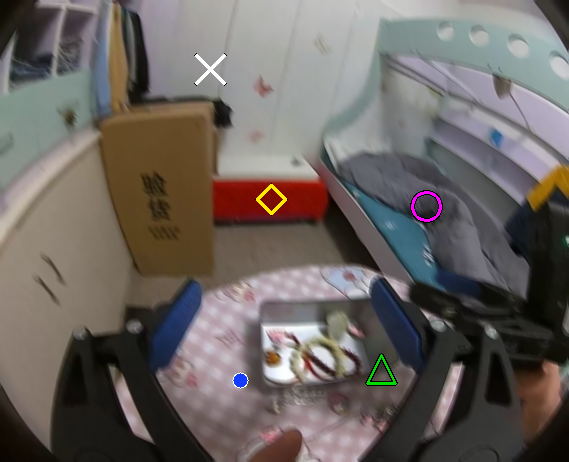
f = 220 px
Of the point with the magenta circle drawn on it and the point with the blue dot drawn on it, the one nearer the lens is the point with the blue dot drawn on it.
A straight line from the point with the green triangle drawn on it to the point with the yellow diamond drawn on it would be 123.6 centimeters long.
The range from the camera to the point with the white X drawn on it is 105.8 centimeters.
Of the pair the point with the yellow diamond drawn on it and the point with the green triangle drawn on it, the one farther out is the point with the yellow diamond drawn on it.
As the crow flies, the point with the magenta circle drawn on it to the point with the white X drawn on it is 149.8 centimeters.
